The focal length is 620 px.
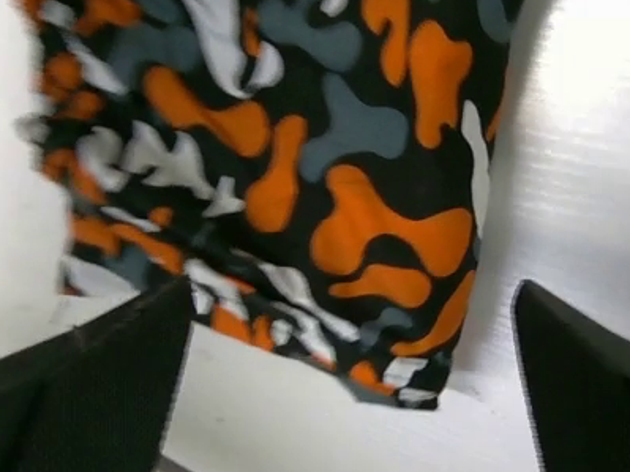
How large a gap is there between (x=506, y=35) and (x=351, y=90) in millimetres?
60

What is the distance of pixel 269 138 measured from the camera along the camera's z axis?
262mm

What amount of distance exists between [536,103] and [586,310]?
0.274 feet

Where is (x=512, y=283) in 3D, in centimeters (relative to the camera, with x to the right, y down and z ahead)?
(8.2, 2.0, 25.1)

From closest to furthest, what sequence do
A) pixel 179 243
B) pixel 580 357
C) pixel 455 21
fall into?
pixel 580 357
pixel 455 21
pixel 179 243

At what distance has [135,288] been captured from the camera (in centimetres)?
34.4

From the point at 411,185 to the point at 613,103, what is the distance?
8.0cm

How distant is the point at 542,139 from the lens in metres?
0.231

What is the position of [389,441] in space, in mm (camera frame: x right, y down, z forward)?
(37, 100, 303)

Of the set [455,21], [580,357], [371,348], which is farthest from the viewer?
[371,348]

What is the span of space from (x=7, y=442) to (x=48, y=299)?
378 millimetres

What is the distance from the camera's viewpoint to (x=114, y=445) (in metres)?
0.113

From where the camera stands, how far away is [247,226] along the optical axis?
10.54 inches

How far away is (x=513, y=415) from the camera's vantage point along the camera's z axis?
264mm

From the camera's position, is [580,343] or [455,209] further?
[455,209]

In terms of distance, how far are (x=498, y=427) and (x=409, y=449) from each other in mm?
49

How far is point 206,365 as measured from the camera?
36.3 centimetres

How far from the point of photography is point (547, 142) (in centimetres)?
23.0

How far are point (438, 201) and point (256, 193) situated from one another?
3.39 inches

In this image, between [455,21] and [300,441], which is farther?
[300,441]

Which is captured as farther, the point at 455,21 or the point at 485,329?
the point at 485,329

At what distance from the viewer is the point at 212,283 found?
0.299m

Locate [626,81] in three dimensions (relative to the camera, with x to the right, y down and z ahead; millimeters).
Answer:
(111, -55, 210)
